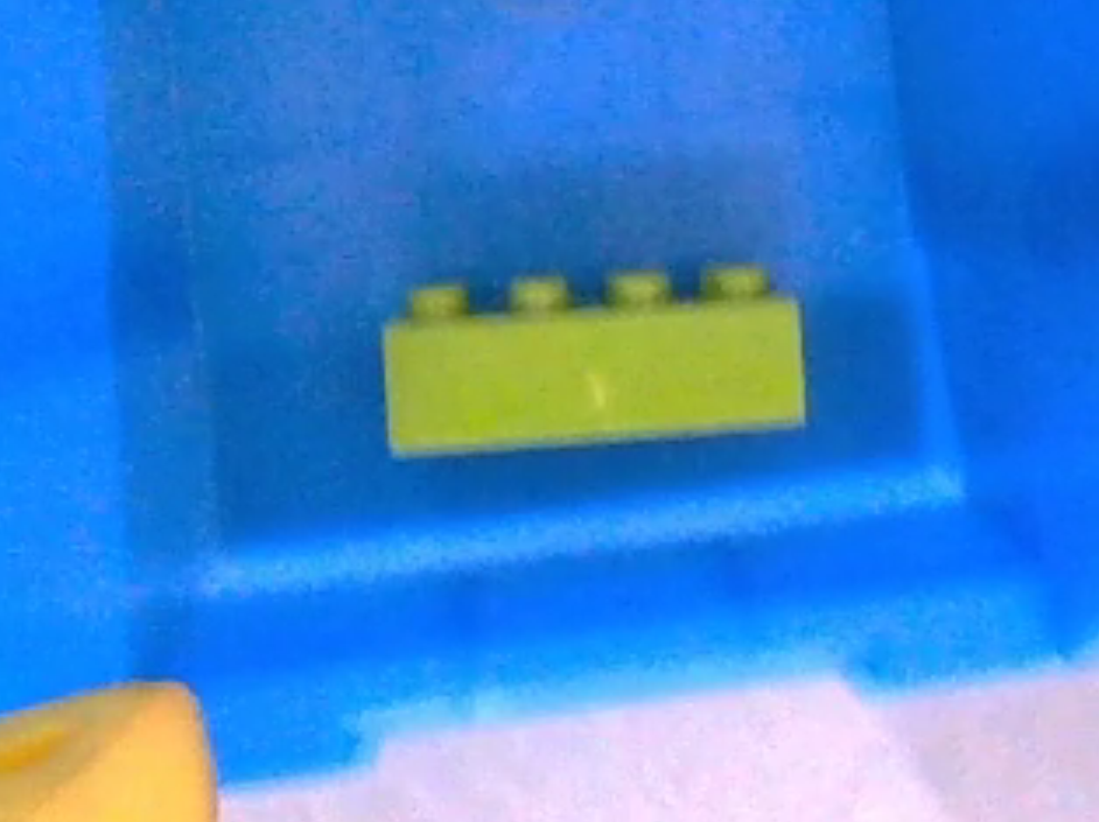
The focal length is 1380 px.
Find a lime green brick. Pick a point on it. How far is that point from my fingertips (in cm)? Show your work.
Where the fingertips would meet: at (712, 758), depth ≈ 9.3 cm
Lime green brick: at (596, 372), depth ≈ 21.2 cm
Ahead = object depth - fingertip depth = 21.2 - 9.3 = 11.9 cm
Right of the fingertips ≈ -1.7 cm
Down from the fingertips ≈ -1.5 cm
Straight-line distance = √(ahead² + right² + down²) = √(11.9² + (-1.7)² + (-1.5)²) = 12.1 cm
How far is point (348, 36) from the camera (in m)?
0.235
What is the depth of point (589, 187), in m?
0.241
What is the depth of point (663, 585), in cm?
20.8
